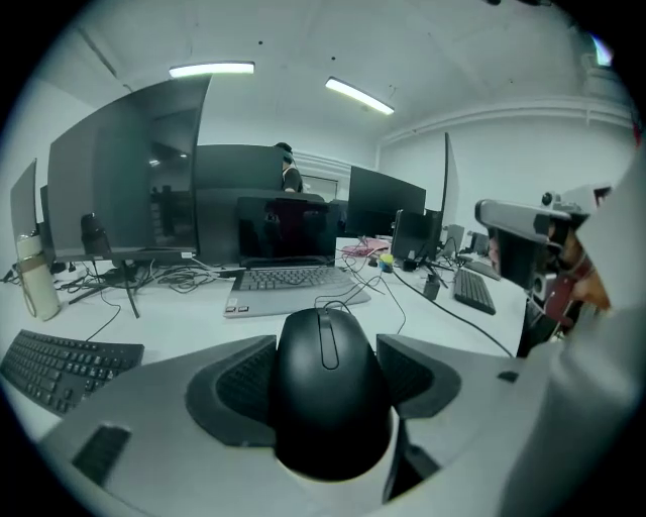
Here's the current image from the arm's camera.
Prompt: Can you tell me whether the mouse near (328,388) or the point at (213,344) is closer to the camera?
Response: The mouse near (328,388).

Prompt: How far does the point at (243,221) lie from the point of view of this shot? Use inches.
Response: 15.9 inches.

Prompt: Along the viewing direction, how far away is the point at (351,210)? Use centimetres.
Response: 79.5 centimetres.

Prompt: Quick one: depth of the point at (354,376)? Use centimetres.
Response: 8.7 centimetres.

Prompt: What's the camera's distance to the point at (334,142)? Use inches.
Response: 109.2 inches.

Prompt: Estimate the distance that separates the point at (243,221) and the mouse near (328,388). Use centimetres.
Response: 44.6 centimetres.

